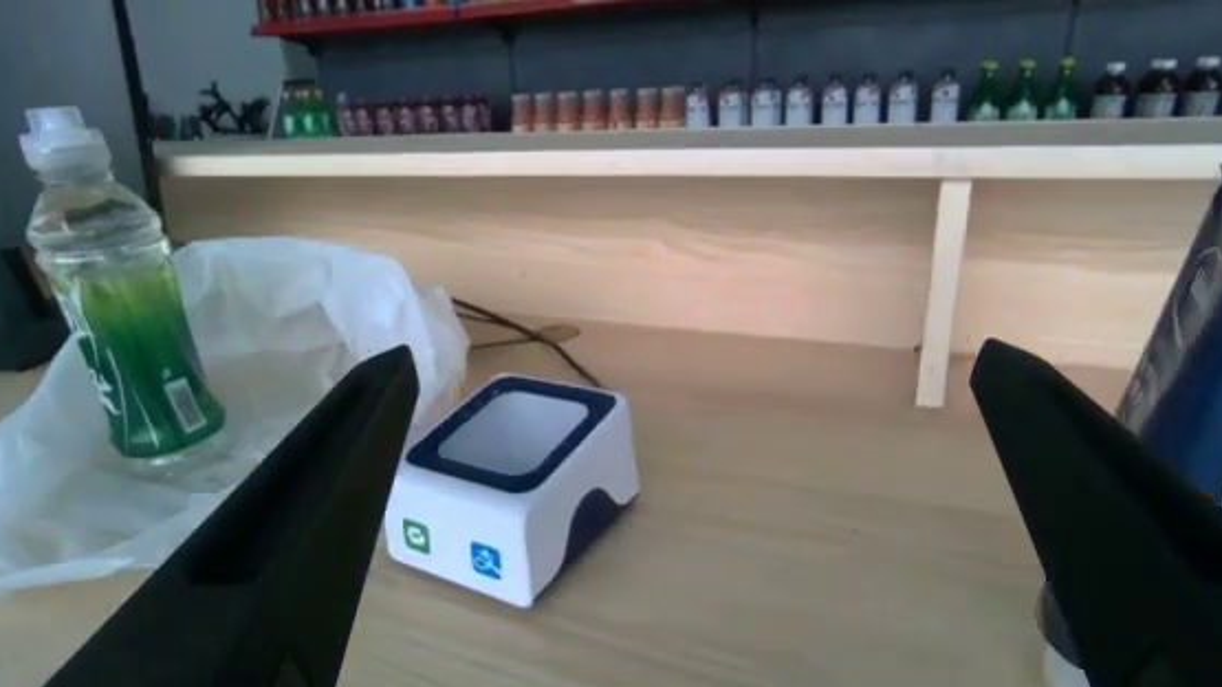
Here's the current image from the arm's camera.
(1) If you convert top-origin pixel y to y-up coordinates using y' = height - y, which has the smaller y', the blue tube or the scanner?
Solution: The scanner.
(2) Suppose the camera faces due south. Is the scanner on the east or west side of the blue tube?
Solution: East.
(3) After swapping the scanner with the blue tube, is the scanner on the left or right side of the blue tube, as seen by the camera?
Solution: Right.
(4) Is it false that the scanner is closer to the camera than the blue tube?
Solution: Yes.
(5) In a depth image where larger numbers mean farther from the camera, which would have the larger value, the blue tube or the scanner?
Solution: The scanner.
